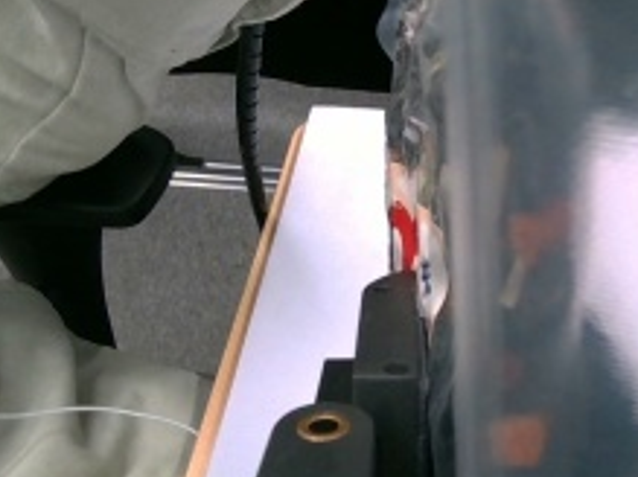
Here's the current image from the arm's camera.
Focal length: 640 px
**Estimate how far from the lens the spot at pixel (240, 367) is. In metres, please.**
0.335

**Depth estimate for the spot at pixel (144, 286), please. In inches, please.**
50.0

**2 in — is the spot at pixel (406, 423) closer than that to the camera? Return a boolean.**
False

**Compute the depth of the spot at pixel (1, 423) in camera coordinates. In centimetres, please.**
36.0

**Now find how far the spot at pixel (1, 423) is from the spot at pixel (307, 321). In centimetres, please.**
17.2

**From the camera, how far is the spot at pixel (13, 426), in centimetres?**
36.1

